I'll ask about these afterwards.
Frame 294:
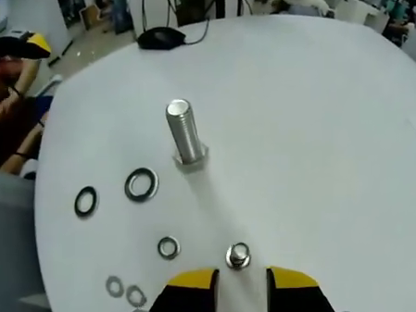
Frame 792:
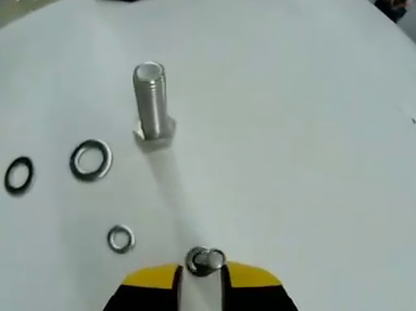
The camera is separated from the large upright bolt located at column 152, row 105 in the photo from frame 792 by 138 millimeters.
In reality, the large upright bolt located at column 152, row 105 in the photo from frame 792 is 19 millimeters wide.
